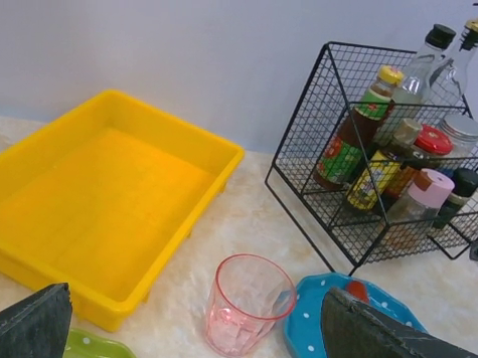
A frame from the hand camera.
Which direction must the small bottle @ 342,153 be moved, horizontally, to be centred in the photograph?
left
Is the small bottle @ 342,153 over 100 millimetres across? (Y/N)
N
